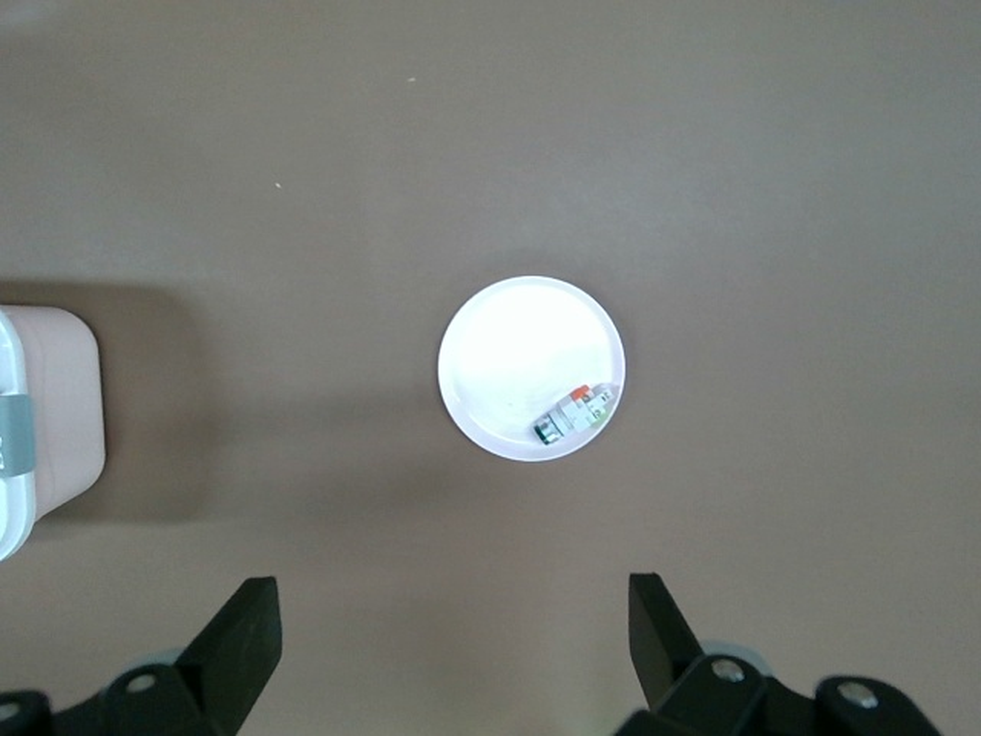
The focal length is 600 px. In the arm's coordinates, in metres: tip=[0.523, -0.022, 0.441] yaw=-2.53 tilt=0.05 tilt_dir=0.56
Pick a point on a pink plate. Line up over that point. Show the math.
Pink plate: at (506, 368)
Spot straight below the gripper: (501, 379)
Error right in the picture ≈ 0.006 m
Error up in the picture ≈ 0.010 m
Picture right, in the arm's axes = (cos(yaw), sin(yaw)) = (cos(-2.53), sin(-2.53)) = (-0.819, -0.574)
Picture up, in the arm's axes = (-sin(yaw), cos(yaw)) = (0.574, -0.819)
Move = error right × picture right + error up × picture up = 0.006 × (-0.819, -0.574) + 0.010 × (0.574, -0.819) = (0.001, -0.012) m
New position = tip + move = (0.523, -0.022) + (0.001, -0.012) = (0.524, -0.034) m
Distance to move = √(0.001² + (-0.012)²) = 0.012 m
Lined up before moving (within 0.02 m)? 0.012 < 0.02, so yes
